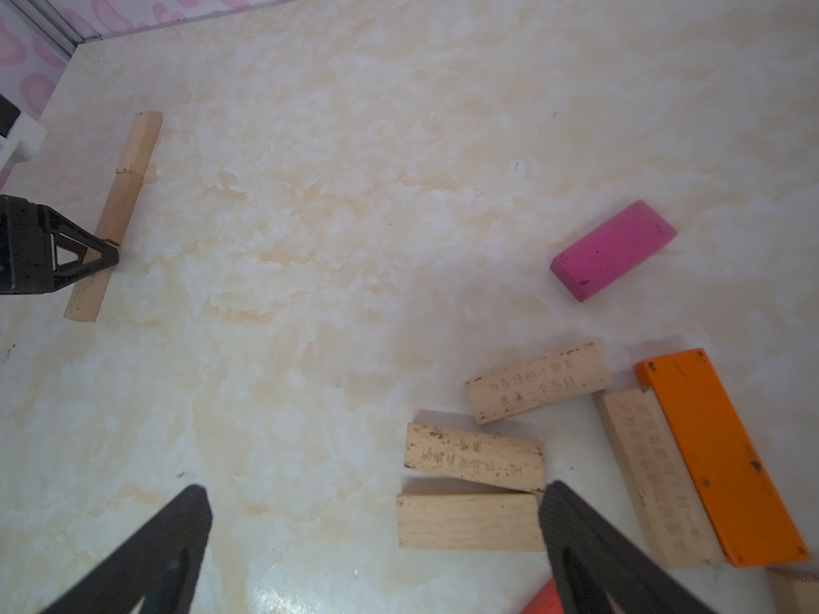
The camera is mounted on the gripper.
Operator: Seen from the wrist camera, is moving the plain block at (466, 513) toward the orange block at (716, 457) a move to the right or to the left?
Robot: right
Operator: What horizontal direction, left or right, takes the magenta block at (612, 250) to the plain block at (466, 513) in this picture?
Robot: left
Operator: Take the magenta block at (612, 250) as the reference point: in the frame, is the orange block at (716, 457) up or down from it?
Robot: down
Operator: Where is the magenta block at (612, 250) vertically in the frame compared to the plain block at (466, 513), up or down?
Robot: up
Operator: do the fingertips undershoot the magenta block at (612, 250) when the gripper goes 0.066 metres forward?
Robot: yes
